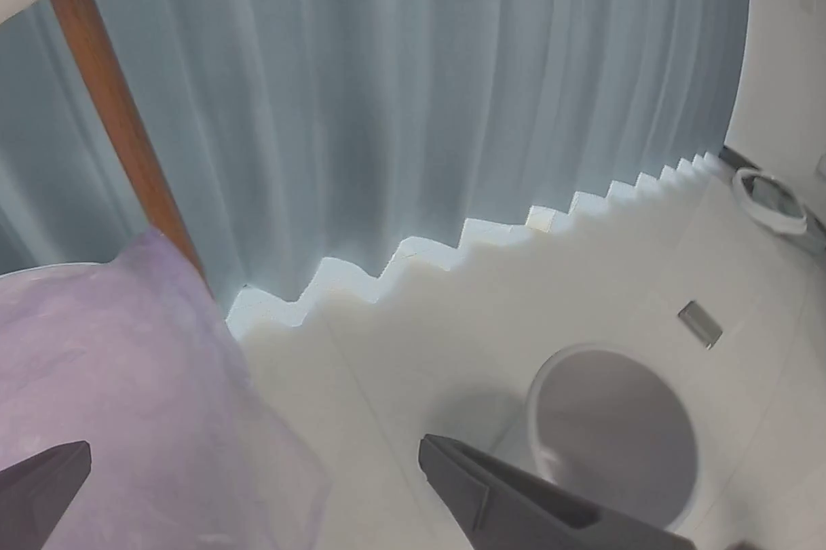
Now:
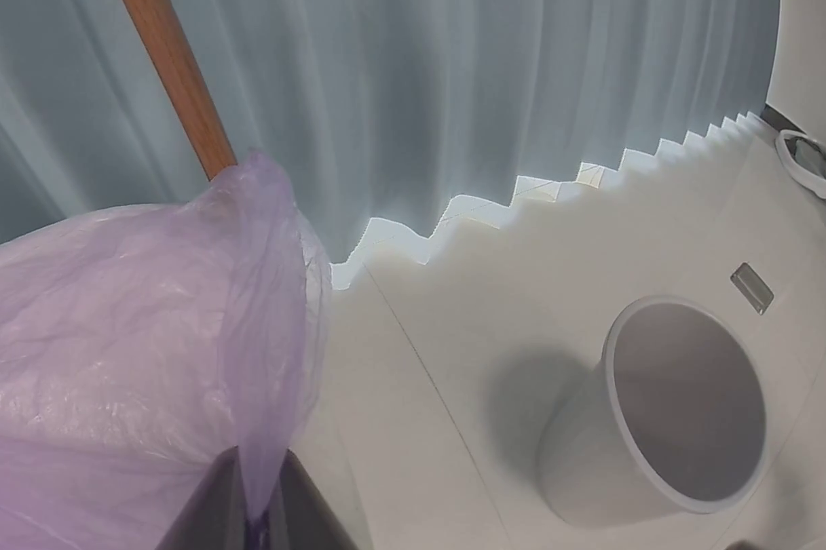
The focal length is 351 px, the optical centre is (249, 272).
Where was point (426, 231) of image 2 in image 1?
[376, 271]
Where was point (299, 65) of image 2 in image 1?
[254, 117]
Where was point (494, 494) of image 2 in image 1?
[433, 525]
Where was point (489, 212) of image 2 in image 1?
[438, 254]
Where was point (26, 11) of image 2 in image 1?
[0, 49]
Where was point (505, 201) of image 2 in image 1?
[454, 243]
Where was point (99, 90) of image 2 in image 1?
[65, 129]
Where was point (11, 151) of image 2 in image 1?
out of view
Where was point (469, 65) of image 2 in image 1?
[421, 116]
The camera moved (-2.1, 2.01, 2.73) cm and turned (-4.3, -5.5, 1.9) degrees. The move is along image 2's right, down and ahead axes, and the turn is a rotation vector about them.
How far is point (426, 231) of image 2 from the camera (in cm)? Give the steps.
Match in image 1: (376, 271)
Lens distortion: too large to triangulate
Estimated depth ≈ 64.1 cm
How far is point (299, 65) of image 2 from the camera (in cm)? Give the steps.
Match in image 1: (254, 117)
Lens distortion: too large to triangulate
Estimated depth ≈ 40.7 cm
